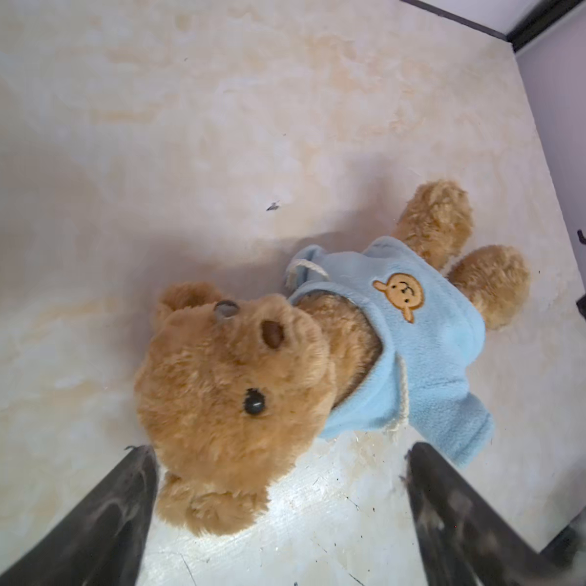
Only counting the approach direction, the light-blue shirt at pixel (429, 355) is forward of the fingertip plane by 12.2 centimeters.
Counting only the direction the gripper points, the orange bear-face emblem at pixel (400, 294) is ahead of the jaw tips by 15.7 centimeters.
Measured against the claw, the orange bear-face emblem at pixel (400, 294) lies right.
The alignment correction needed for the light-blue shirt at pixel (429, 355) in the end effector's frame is 10.9 centimeters right and 6.2 centimeters down.
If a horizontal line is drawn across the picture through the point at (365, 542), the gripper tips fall above it.
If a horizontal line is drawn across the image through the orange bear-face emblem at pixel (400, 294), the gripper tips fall below it.
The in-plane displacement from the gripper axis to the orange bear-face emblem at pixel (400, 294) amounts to 9.6 centimeters right and 3.5 centimeters down.
